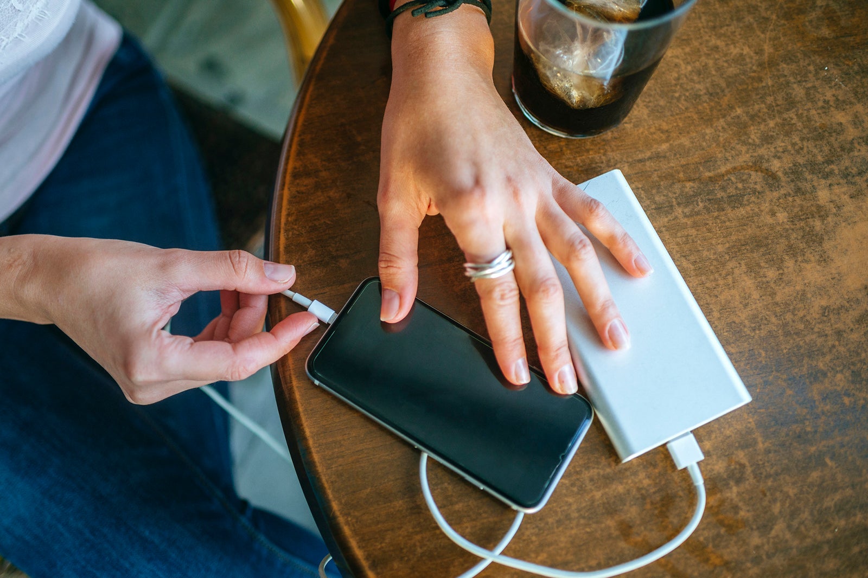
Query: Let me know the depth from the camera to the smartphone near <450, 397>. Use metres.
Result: The depth is 0.322 m.
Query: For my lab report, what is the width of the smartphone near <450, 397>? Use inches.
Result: About 2.5 in across.
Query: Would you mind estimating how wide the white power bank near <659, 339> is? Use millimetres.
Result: Just about 69 mm.
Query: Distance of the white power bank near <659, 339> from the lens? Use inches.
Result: I'd estimate 12.3 in.
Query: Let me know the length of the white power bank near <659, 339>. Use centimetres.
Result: Best guess, 13.4 cm.
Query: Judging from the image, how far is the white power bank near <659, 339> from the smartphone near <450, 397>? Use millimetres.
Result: The distance is about 107 mm.
